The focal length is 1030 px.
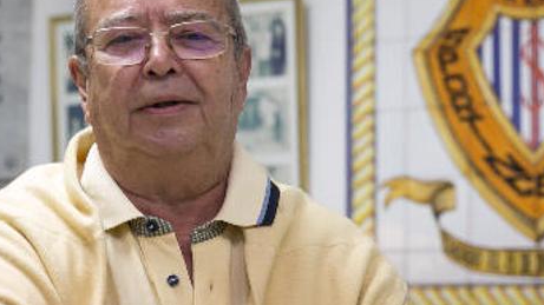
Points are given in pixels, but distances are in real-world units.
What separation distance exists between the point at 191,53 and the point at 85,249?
1.05ft

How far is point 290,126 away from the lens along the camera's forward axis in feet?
7.71

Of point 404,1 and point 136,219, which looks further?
point 404,1

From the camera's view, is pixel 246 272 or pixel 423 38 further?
pixel 423 38

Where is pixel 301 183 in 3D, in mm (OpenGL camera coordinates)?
(66, -69, -2333)

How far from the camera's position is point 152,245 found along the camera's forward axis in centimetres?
149

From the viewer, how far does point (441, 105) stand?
2258mm

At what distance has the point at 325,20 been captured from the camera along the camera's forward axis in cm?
236

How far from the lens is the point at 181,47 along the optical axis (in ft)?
4.86

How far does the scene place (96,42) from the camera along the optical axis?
1489mm

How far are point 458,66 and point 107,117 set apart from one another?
1000mm

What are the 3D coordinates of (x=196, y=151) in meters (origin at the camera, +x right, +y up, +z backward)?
(-0.11, 0.00, -1.49)

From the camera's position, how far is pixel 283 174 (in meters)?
2.35

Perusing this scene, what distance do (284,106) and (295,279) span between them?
883mm

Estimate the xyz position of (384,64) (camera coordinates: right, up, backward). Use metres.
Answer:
(0.25, 0.19, -2.30)

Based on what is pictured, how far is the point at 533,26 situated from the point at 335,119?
461 millimetres

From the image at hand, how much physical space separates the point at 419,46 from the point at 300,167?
37 centimetres

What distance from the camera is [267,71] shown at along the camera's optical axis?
2.38 m

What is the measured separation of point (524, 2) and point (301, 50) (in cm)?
48

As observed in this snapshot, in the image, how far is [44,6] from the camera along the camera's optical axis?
2.58 metres

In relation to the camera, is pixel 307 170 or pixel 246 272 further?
pixel 307 170
